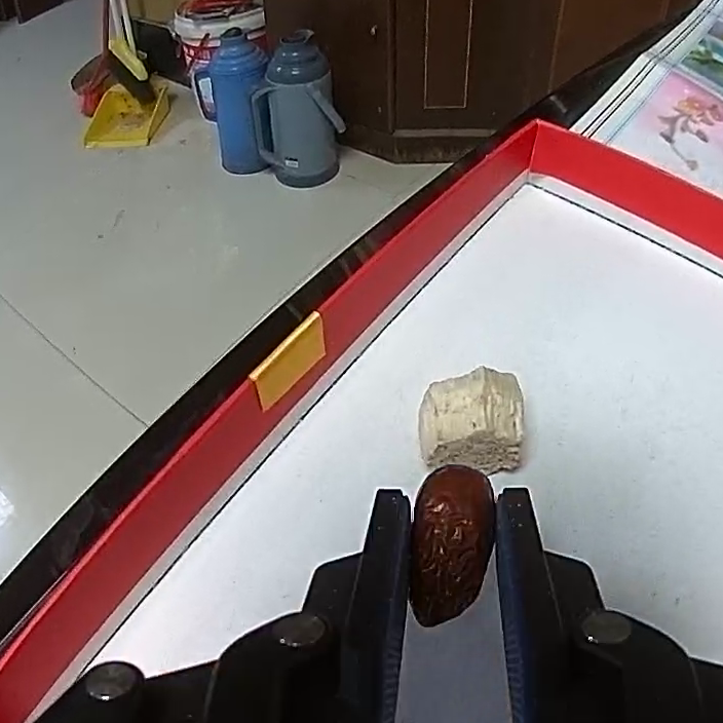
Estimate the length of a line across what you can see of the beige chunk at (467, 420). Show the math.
Physical size: about 2.4 cm
Opposite edges: (419, 420), (523, 420)
Size in the image = 523 - 419 = 104 px
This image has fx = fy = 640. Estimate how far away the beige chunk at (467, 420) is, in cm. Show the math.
Depth = focal length * physical size / size in the image = 640 * 2.4 / 104 = 14.8 cm
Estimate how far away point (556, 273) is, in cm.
20.7
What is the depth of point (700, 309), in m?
0.20
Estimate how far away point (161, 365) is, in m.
1.12
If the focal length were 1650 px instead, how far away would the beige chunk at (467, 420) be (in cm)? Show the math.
Depth = focal length * physical size / size in the image = 1650 * 2.4 / 104 = 38.1 cm
